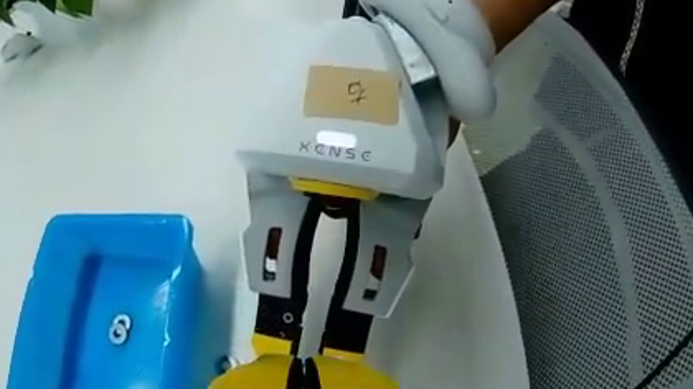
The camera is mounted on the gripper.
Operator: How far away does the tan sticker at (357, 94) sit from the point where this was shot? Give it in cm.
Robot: 9
